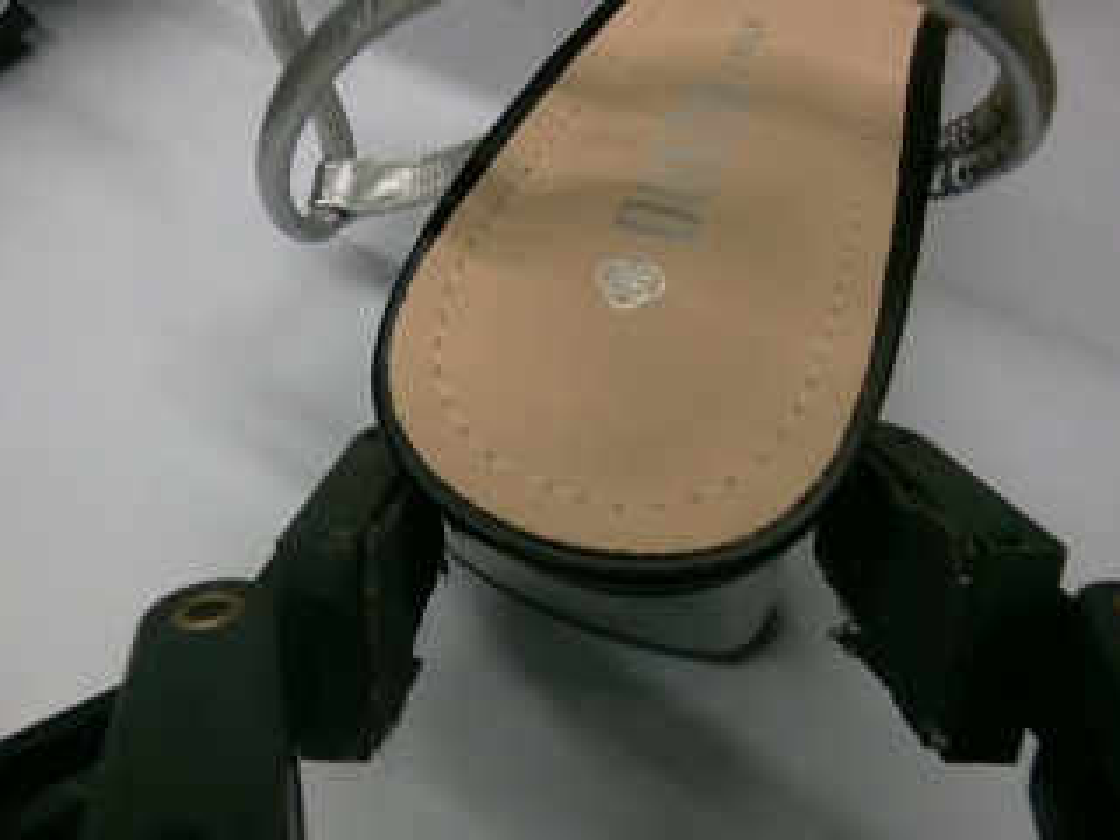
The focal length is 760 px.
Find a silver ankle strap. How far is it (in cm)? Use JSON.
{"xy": [992, 138], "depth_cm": 9.1}
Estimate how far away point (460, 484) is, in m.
0.072
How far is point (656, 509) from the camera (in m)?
0.069
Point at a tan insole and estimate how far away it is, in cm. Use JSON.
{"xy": [635, 327], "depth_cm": 8.0}
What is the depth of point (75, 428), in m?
0.135
